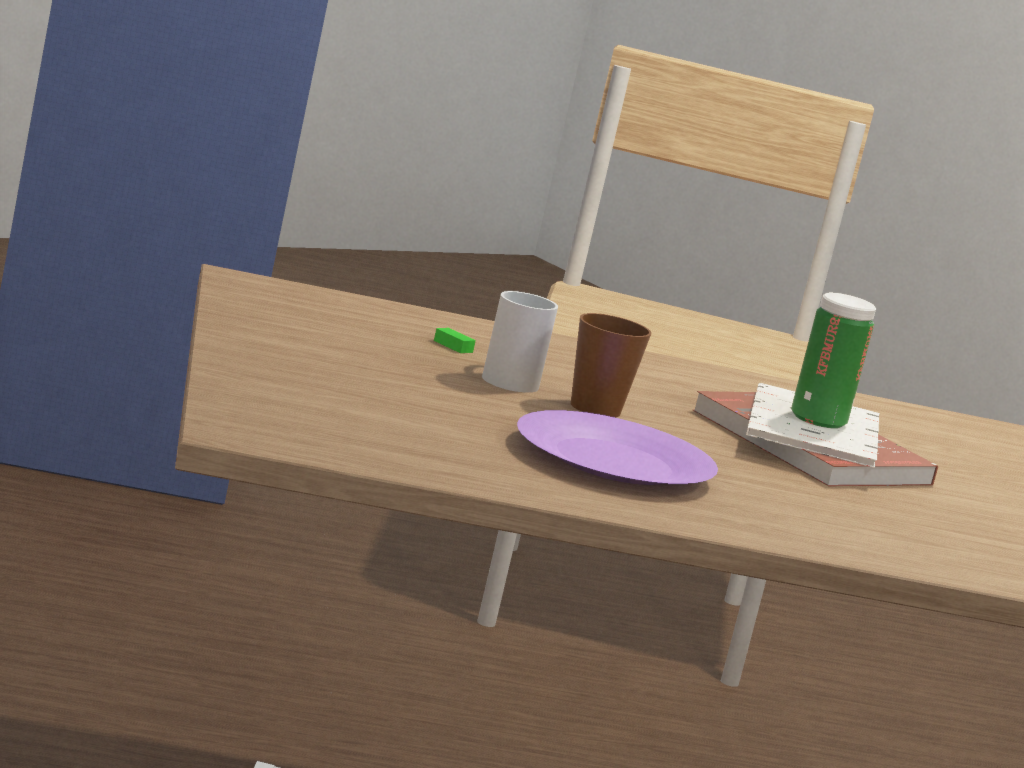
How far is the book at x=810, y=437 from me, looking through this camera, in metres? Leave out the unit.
3.11
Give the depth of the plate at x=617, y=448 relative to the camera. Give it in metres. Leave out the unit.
3.00
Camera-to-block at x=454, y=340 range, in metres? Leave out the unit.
3.26
